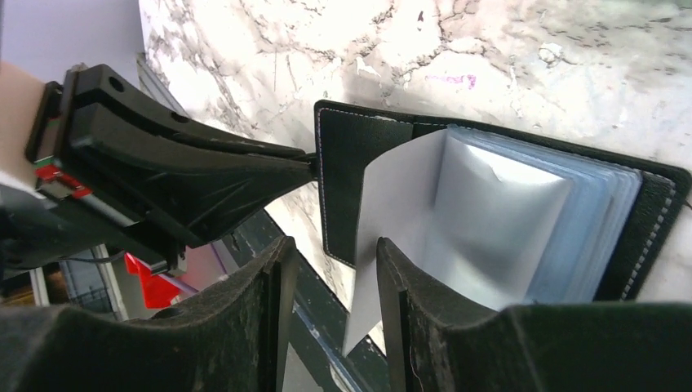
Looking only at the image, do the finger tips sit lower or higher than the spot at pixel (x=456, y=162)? Lower
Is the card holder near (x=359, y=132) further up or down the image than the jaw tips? Up
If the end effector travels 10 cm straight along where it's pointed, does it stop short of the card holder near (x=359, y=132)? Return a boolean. False
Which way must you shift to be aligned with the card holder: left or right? right
